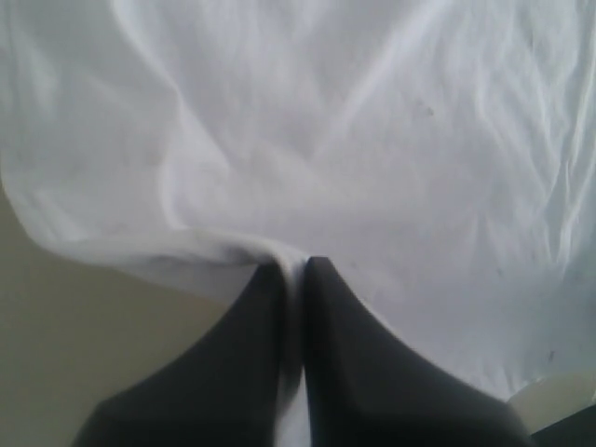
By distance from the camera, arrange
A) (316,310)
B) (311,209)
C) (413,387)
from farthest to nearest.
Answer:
1. (311,209)
2. (316,310)
3. (413,387)

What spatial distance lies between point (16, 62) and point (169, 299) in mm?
100

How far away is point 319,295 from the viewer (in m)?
0.098

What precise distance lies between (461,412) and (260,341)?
0.035m

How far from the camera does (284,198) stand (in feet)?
0.657

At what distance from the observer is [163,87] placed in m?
0.165

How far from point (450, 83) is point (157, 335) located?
185mm

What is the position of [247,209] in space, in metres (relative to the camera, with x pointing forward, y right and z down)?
(0.193, -0.021, 0.003)

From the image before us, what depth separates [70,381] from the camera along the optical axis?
0.170m

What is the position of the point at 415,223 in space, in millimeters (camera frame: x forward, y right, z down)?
(250, 65, 12)

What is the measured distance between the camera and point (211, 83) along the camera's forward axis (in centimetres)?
17.4

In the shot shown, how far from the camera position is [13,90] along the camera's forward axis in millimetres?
146

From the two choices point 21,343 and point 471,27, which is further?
point 471,27

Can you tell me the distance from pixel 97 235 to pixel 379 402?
137 millimetres

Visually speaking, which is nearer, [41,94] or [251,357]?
[251,357]

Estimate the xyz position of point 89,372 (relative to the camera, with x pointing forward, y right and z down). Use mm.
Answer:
(173, -77, 64)

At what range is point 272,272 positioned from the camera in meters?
0.112

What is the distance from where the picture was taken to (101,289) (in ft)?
0.564

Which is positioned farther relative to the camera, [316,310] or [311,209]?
[311,209]

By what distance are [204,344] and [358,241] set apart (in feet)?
0.527

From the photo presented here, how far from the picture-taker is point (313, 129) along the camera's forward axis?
0.200 metres

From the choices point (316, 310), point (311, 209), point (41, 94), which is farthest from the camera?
point (311, 209)
